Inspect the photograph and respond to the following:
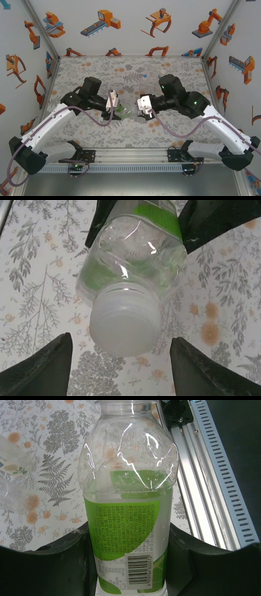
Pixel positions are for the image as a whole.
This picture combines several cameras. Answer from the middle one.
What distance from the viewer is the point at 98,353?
449 millimetres

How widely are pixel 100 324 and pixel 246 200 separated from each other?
0.110 m

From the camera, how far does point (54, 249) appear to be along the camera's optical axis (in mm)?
445

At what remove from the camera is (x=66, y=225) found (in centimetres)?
45.9

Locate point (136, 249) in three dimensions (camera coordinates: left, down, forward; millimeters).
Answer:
(-3, -26, 160)

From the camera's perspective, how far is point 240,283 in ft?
1.924

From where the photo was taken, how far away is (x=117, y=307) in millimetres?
144

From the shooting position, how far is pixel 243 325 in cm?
57.3

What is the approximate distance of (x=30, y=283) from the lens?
1.389 ft

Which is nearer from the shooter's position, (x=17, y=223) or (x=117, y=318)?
(x=117, y=318)

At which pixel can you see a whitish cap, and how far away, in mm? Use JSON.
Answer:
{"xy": [121, 325], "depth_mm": 148}

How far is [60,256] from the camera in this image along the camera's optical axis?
0.447m

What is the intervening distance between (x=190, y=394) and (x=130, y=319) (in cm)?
5.0

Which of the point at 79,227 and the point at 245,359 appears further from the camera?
the point at 245,359

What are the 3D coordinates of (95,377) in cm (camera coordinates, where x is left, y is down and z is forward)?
(5.3, 11.9, 44.0)

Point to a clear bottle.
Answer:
(134, 253)

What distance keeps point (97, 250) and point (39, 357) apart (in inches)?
2.79

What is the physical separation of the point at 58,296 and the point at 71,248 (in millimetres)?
77

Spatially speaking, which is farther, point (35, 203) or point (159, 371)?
point (159, 371)
